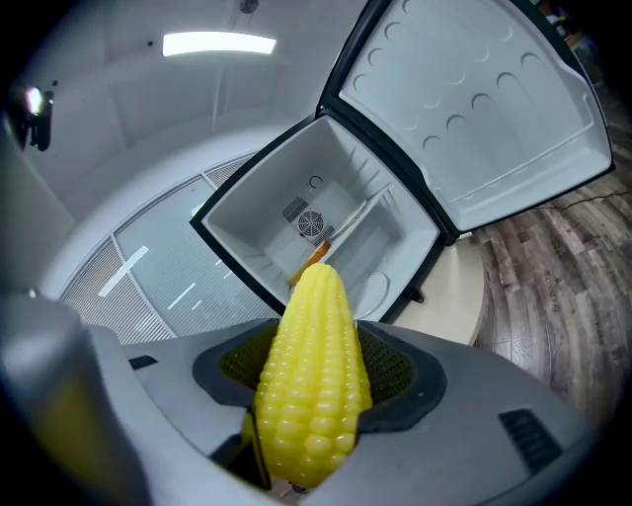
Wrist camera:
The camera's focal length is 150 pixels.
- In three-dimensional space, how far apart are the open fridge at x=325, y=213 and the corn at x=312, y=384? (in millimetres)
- roughly 470 mm
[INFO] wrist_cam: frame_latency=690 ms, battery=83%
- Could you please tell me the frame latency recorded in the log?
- 690 ms
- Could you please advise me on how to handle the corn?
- Grip it gently but securely.
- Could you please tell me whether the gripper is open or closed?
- The gripper is partly open, with its jaws around the yellow corn.
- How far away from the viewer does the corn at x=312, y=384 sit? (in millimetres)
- roughly 53 mm
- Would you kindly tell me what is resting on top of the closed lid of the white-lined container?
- The container's lid is actually swung open, not closed.
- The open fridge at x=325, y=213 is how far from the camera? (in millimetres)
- roughly 486 mm
